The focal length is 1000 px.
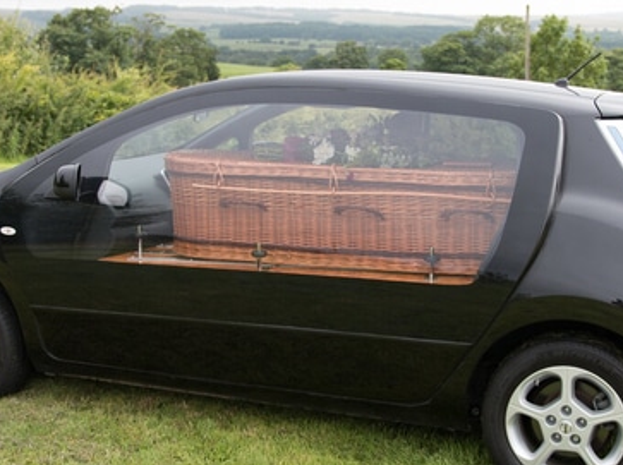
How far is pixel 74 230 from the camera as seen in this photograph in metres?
4.66

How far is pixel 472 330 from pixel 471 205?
50 centimetres

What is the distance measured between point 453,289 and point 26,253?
2069 millimetres

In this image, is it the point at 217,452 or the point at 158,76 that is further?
the point at 158,76

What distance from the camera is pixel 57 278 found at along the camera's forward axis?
473cm

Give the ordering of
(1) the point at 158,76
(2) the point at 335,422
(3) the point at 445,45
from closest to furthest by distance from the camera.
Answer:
(2) the point at 335,422
(1) the point at 158,76
(3) the point at 445,45

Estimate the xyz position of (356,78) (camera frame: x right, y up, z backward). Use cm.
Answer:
(20, 69, -444)

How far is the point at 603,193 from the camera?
386 centimetres

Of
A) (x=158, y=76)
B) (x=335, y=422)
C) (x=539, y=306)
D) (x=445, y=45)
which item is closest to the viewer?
(x=539, y=306)

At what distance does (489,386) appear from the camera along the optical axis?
3996mm

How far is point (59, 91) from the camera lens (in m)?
21.3

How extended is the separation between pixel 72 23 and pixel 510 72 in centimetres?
2444

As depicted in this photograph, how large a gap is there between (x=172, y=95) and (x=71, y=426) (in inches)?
62.1

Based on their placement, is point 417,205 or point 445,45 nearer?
point 417,205

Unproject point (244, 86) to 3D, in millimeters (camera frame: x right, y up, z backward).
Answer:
(-306, 670, -4584)

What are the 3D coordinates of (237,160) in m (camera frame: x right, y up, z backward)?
(-0.32, 0.32, -4.41)

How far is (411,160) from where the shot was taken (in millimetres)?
4168

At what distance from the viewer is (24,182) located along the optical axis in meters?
4.80

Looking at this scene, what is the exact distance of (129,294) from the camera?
15.1 ft

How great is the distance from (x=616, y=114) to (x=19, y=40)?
24.3m

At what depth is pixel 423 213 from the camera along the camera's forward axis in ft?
13.3

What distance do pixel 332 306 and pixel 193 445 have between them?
86 cm

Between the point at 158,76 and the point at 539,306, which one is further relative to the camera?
the point at 158,76
